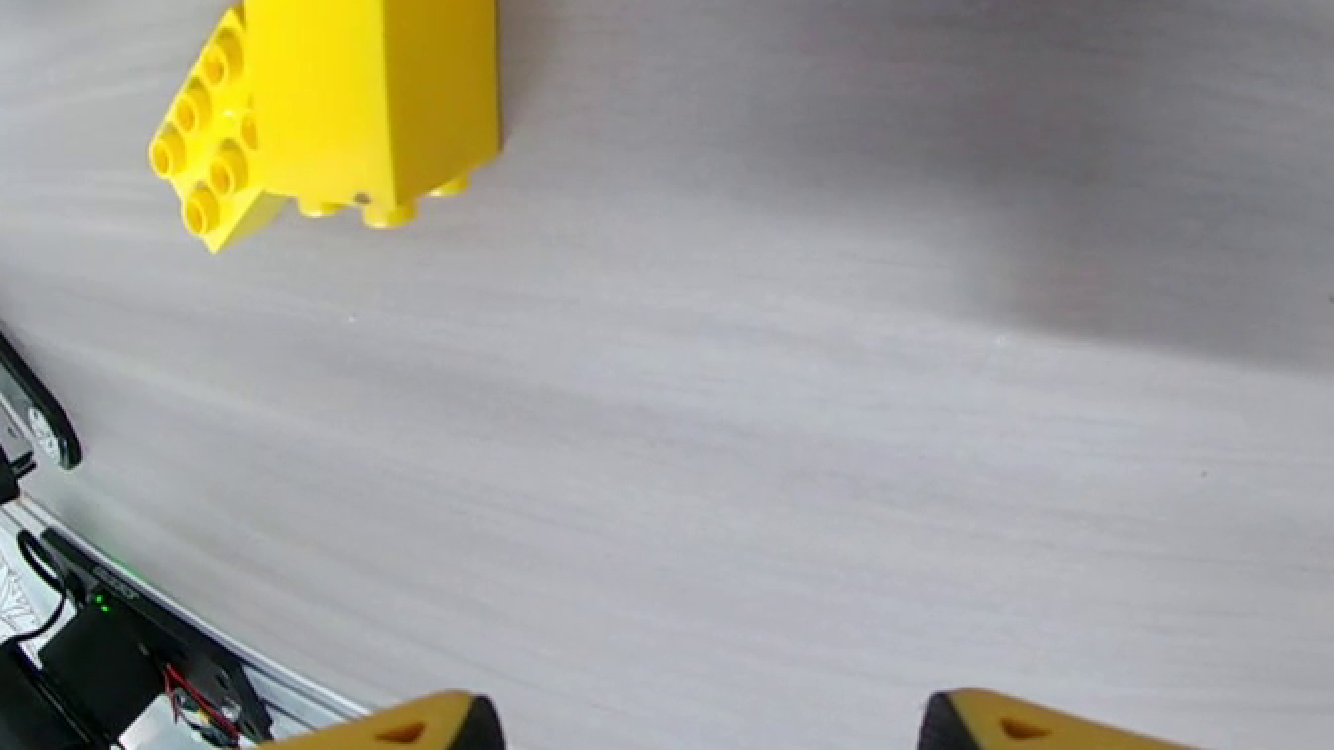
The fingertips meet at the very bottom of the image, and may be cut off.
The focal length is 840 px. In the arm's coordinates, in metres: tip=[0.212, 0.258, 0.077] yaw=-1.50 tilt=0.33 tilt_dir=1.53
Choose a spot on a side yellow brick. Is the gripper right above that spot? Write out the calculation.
Side yellow brick: pixel (374, 52)
Spot straight below the gripper: (861, 444)
Offset right in the picture ≈ -0.067 m
Offset up in the picture ≈ 0.072 m
Picture right, in the arm's axes = (cos(yaw), sin(yaw)) = (cos(-1.50), sin(-1.50)) = (0.071, -0.997)
Picture up, in the arm's axes = (-sin(yaw), cos(yaw)) = (0.997, 0.071)
Move = offset right × picture right + offset up × picture up = -0.067 × (0.071, -0.997) + 0.072 × (0.997, 0.071) = (0.067, 0.072) m
New position = tip + move = (0.212, 0.258) + (0.067, 0.072) = (0.279, 0.330) m
Distance to move = √(0.067² + 0.072²) = 0.098 m
Lined up (within 0.02 m)? 0.098 ≥ 0.02, so no
